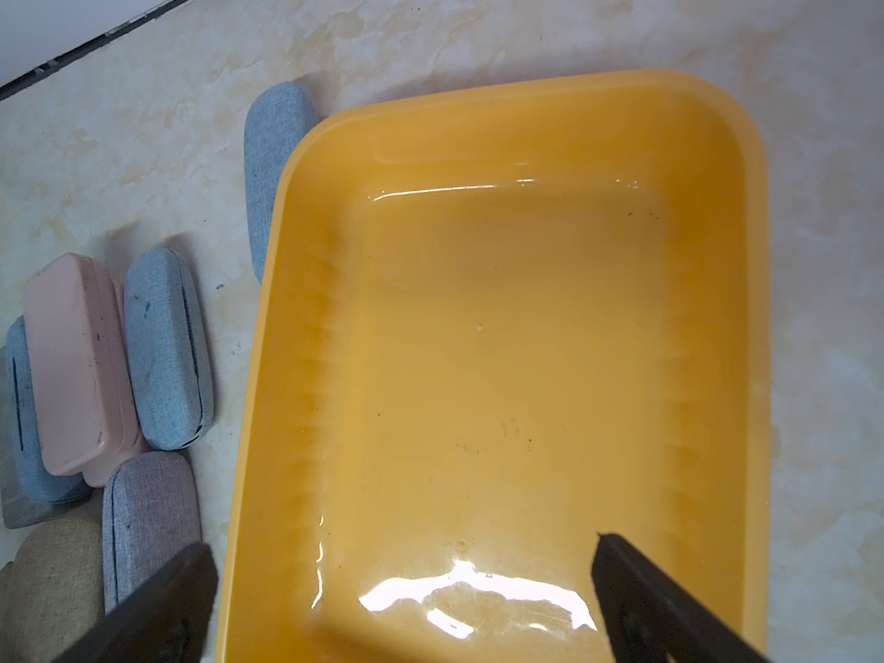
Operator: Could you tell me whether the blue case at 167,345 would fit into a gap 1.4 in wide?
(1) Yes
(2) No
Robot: 2
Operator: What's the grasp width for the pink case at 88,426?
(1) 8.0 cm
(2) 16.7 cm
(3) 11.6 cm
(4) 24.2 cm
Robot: 1
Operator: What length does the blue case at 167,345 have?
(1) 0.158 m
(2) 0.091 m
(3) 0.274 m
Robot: 1
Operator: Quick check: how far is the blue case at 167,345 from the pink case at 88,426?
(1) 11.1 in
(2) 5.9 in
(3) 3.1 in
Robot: 3
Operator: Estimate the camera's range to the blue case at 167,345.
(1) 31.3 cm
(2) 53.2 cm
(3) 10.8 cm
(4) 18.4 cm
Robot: 1
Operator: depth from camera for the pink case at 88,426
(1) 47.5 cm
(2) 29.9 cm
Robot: 2
